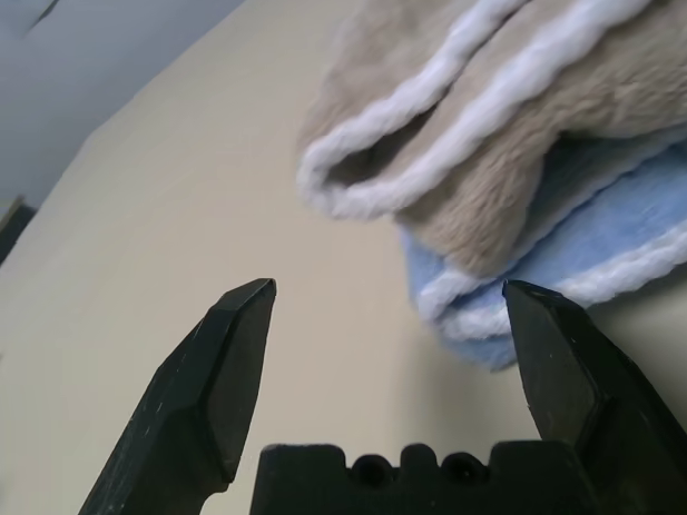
The depth at the spot at x=457, y=229 is 124 millimetres.
Of the spot at x=204, y=382 and the spot at x=325, y=325, nearest the camera position is the spot at x=204, y=382.
The picture puts the spot at x=628, y=156 at a depth of 129 millimetres.
